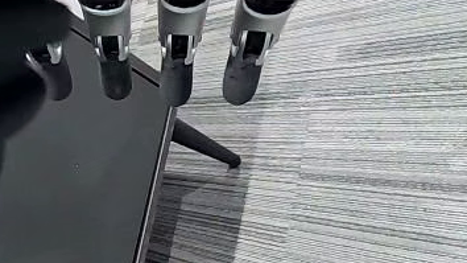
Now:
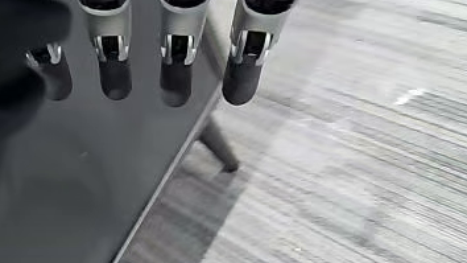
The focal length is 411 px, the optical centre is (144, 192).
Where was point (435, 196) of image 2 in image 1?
[404, 118]
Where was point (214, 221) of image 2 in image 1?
[236, 210]
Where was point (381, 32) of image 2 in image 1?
[316, 12]
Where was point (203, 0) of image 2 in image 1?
on the gripper
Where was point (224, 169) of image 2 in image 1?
[230, 167]
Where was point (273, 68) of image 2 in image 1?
hidden
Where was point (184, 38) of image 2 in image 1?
on the gripper
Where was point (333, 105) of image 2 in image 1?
[297, 82]
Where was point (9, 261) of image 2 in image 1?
[51, 253]
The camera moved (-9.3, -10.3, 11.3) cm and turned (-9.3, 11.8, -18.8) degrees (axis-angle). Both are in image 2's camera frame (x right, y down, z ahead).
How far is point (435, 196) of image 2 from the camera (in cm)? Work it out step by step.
Match in image 1: (404, 118)
Lens distortion: small
Corrected for the turn = (404, 118) rotated by (9.3, -11.8, 18.8) degrees = (323, 128)
Disparity in x = 323 − 435 = -112 px
Pixels from centre = 323 − 144 = 179 px
Depth = (focal length × move right − pixels from centre × move ahead) ÷ disparity = (411 × (-9.3) − 179 × 11.3) ÷ (-112) = (-3822.3 − 2022.7) ÷ (-112) = -5845 ÷ (-112) = 52.2 cm
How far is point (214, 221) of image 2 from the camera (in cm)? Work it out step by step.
Match in image 1: (236, 210)
Lens distortion: small
Corrected for the turn = (236, 210) rotated by (9.3, -11.8, 18.8) degrees = (152, 159)
Disparity in x = 152 − 214 = -62 px
Pixels from centre = 152 − 144 = 8 px
Depth = (focal length × move right − pixels from centre × move ahead) ÷ disparity = (411 × (-9.3) − 8 × 11.3) ÷ (-62) = (-3822.3 − 90.4) ÷ (-62) = -3912.7 ÷ (-62) = 63.1 cm
